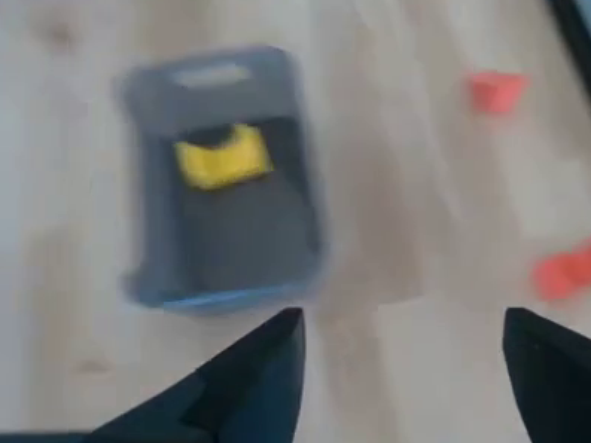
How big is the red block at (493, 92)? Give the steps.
Actual size ~ 4.6 cm
Edge pixels: (471, 92), (521, 92)
Size in the image = 521 - 471 = 50 px
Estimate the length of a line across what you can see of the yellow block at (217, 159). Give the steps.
Actual size ~ 7.4 cm
Edge pixels: (182, 170), (264, 145)
Size in the image = sqrt((264 - 182)**2 + (170 - 145)**2) = 86 px
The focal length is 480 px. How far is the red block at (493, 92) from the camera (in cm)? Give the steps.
Depth = focal length * actual size / size in the image = 480 * 4.6 / 50 = 44.2 cm
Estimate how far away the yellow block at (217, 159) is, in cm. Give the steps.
Depth = focal length * actual size / size in the image = 480 * 7.4 / 86 = 41.3 cm
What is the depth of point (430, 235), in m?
0.415
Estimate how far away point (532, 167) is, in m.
0.436
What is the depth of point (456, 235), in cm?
41.5
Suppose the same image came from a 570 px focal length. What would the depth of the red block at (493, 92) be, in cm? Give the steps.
Depth = focal length * actual size / size in the image = 570 * 4.6 / 50 = 52.4 cm
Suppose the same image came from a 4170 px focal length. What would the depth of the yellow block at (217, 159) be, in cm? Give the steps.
Depth = focal length * actual size / size in the image = 4170 * 7.4 / 86 = 358.8 cm
